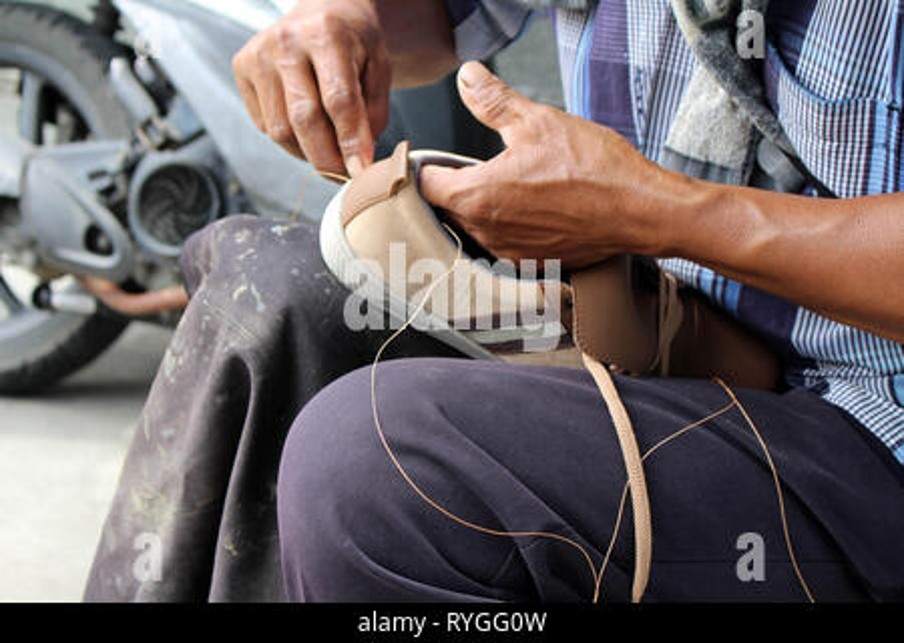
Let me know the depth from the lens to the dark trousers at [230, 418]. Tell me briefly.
The dark trousers at [230, 418] sit about 0.988 meters away.
